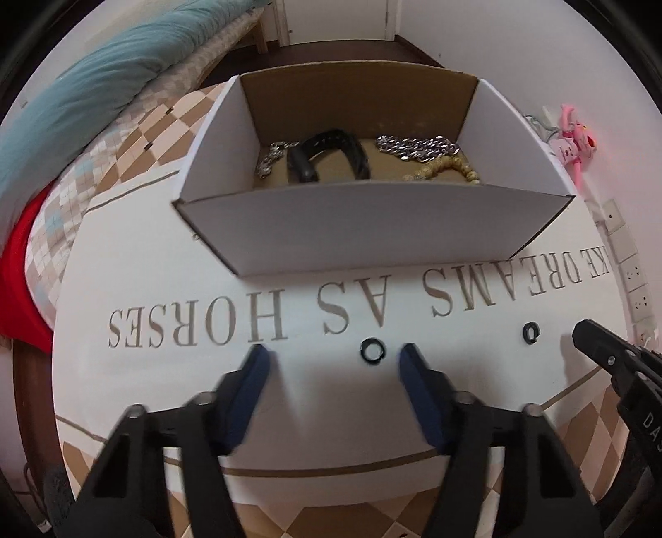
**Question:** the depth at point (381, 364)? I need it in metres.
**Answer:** 0.124 metres

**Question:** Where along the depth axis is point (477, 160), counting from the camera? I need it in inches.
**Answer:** 6.2 inches

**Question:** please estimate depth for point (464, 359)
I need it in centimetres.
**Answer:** 12.2 centimetres

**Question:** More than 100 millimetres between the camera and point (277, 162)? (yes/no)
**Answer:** yes

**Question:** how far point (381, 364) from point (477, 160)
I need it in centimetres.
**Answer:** 16.5 centimetres

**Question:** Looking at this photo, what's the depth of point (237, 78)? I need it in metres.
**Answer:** 0.119 metres

